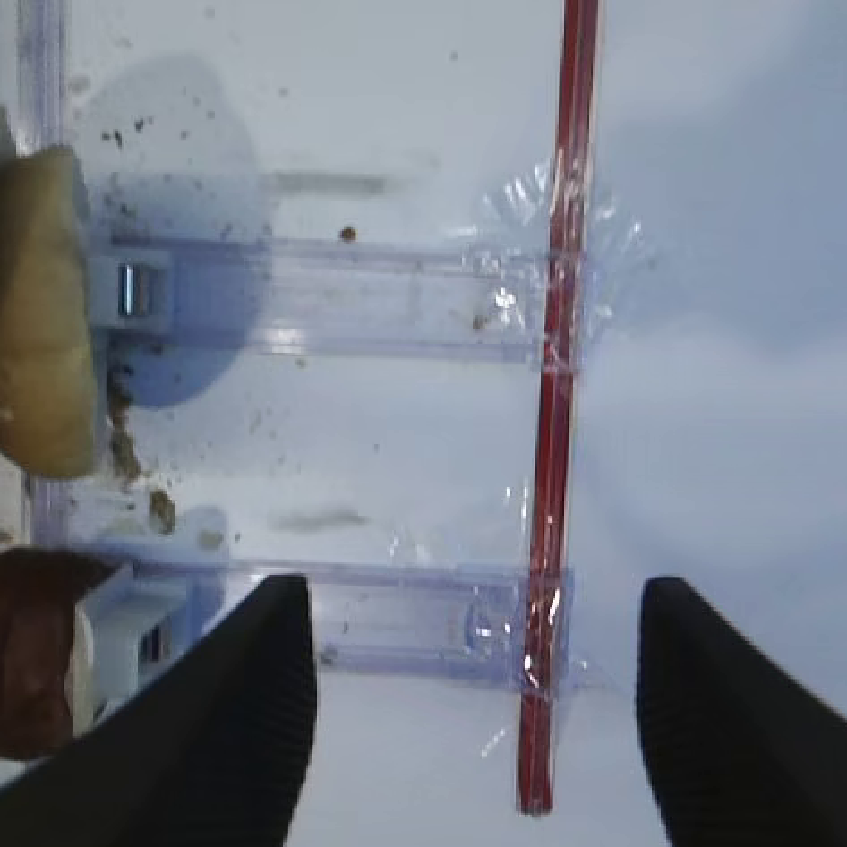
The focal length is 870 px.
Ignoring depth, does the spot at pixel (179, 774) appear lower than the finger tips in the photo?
Yes
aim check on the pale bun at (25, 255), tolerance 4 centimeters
No
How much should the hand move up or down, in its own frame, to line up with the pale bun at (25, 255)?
3.3 centimeters up
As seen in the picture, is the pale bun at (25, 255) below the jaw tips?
No
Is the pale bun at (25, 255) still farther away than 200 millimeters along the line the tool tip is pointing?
No
